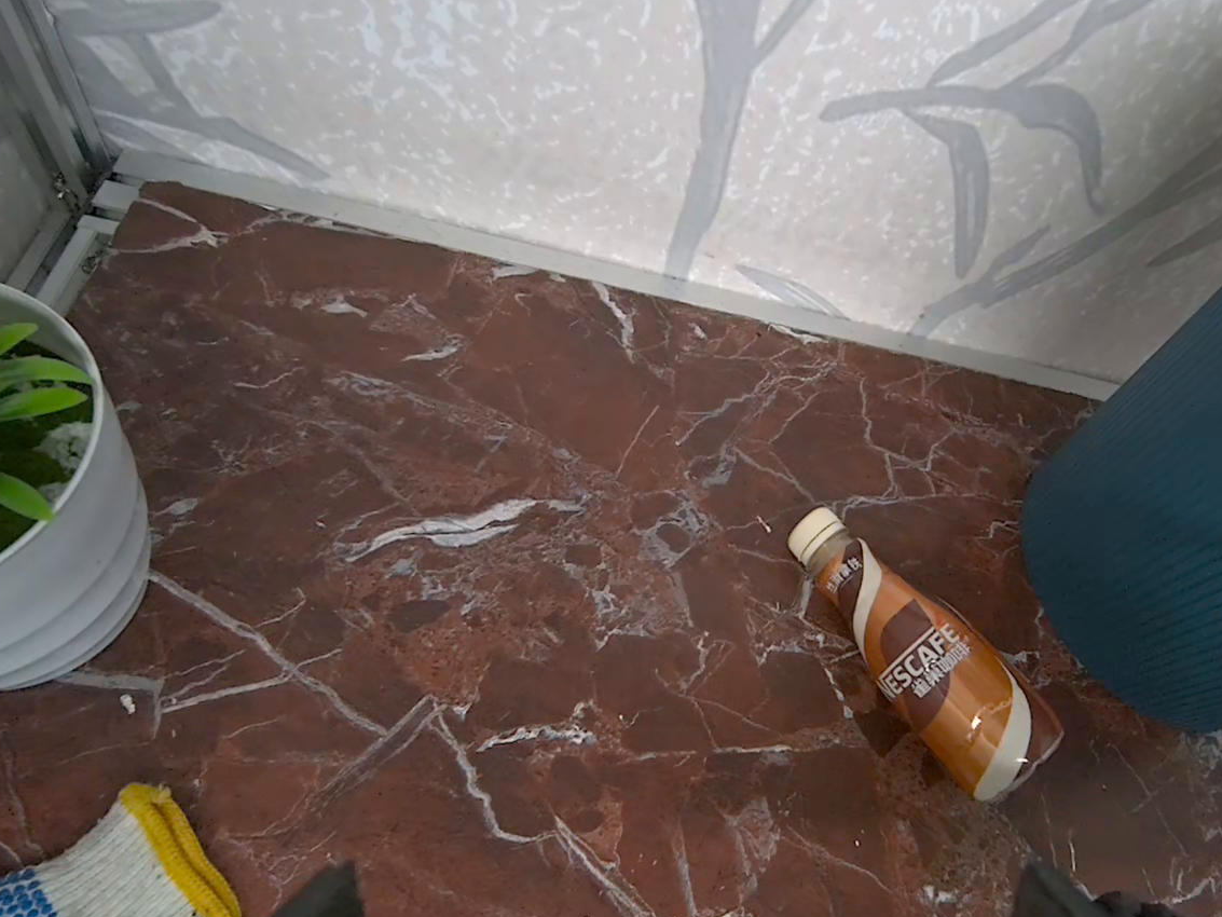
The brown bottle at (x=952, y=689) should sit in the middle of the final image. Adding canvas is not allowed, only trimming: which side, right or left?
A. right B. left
B
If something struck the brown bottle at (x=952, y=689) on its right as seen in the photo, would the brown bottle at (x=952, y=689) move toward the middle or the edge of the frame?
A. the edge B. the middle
B
